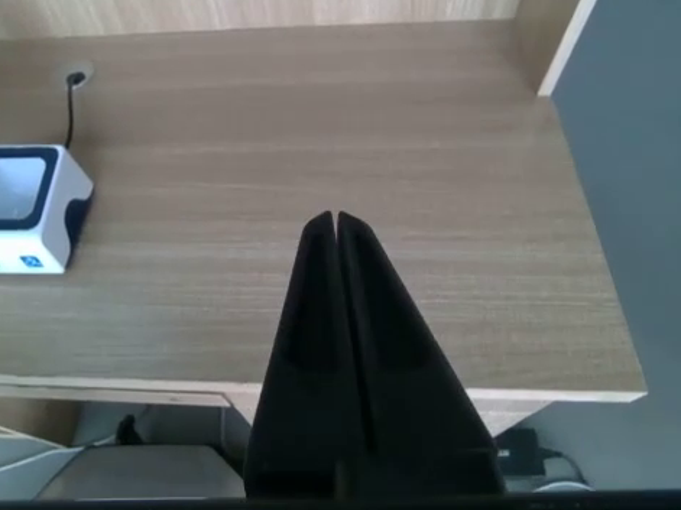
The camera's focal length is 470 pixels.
Prompt: How long would a straight line from the point at [145, 437] to the point at [511, 444] be? In centimetres, please. Round it. Say it as you would aloud.
Response: seventy-nine centimetres

Prompt: how far between the point at [328, 166] and the point at [230, 425]
In centimetres, please. Round it. Say it as you would aloud.
Response: seventy-four centimetres

Prompt: Tell me the distance from the viewpoint to the point at [328, 166]. In centimetres, please. Round it. Say it as you would aloud.
Response: fifty-one centimetres

Prompt: Report the depth value at the point at [197, 252]. In centimetres, please. Round it. Say it as you would aloud.
Response: forty-five centimetres

Prompt: How far is the point at [197, 252] away from the point at [665, 406]? In centimetres, please. Round it. Say it as you would aloud.
Response: one hundred sixteen centimetres

Prompt: Give me the range from the camera to the point at [511, 444]. In centimetres, please. Round it. Say it as you would aloud.
Response: one hundred five centimetres

Prompt: Is the point at [230, 425] in front of the point at [519, 117], as seen from the camera? Write 1 for yes and 0 for no.
Response: 0

Prompt: So how far away from us is the point at [665, 406] in this picture? In centimetres, please. Round it. Say it as you would aloud.
Response: one hundred fourteen centimetres

